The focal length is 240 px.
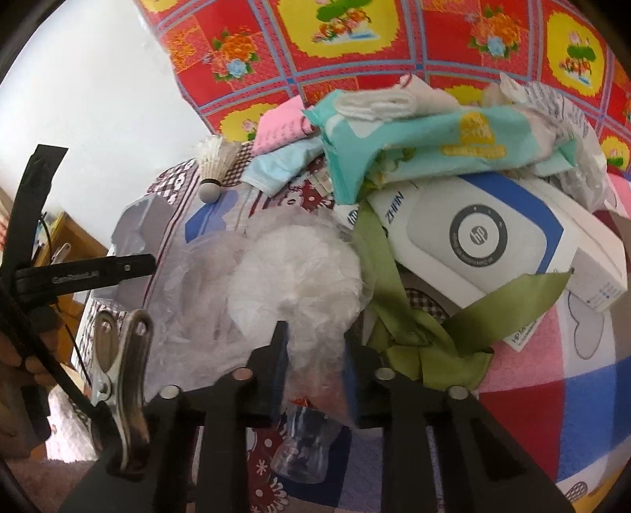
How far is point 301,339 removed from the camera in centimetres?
10.2

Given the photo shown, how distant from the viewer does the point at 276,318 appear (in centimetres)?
11.2

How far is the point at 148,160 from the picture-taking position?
1.237ft

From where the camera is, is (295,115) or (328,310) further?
(295,115)

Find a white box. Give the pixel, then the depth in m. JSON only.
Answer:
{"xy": [485, 241], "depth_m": 0.104}

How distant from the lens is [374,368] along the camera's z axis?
0.266 feet

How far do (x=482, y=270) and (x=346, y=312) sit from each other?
0.245 ft

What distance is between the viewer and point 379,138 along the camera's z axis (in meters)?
0.106

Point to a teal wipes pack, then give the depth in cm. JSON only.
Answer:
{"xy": [426, 138], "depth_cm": 9.7}

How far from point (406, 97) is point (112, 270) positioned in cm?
20.3

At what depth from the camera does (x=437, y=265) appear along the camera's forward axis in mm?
122

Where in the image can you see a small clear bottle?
[303,446]

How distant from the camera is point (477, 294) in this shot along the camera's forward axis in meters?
0.107

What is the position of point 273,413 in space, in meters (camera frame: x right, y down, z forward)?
(-0.013, 0.049, 0.065)

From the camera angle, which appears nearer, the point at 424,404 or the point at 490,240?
the point at 424,404

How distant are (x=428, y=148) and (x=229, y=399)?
5.25 inches

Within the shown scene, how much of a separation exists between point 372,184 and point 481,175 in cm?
6.3

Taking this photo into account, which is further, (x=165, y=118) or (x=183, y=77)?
(x=165, y=118)

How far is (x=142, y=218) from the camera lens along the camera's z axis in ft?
0.602

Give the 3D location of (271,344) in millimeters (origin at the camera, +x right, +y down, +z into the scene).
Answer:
(-18, 36, 94)

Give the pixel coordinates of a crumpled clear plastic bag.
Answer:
(295, 276)

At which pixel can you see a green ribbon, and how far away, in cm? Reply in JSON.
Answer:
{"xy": [434, 336], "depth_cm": 12.0}
